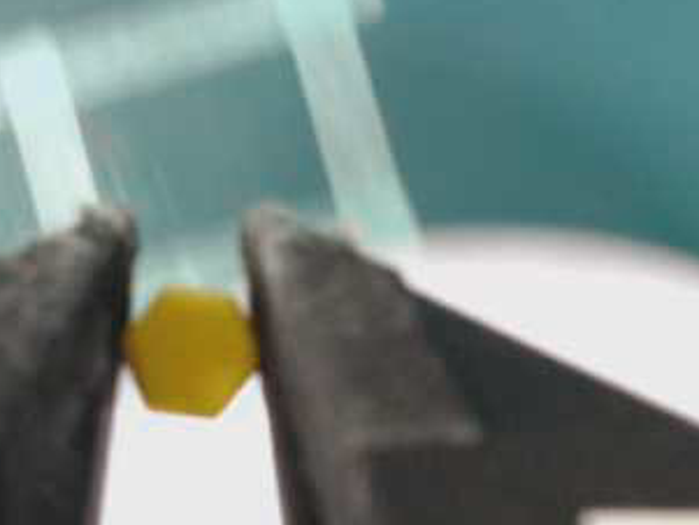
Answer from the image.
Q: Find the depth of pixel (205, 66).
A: 27.3 centimetres
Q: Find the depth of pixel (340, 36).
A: 27.2 centimetres
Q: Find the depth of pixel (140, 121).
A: 27.3 centimetres
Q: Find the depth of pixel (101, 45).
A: 27.4 centimetres
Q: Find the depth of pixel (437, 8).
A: 27.1 centimetres
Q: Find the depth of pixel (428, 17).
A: 27.1 centimetres
